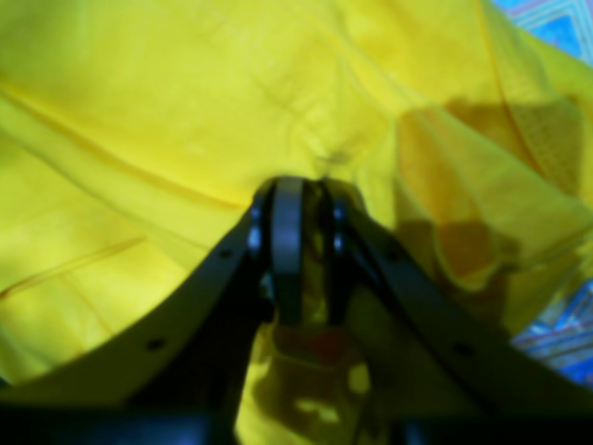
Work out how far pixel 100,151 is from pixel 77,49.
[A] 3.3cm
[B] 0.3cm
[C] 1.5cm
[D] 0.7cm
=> A
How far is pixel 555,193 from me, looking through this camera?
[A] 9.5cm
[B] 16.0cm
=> A
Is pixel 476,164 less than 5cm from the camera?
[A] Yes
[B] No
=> B
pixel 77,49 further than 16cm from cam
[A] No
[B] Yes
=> A
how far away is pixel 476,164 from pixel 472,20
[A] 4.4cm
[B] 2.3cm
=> A
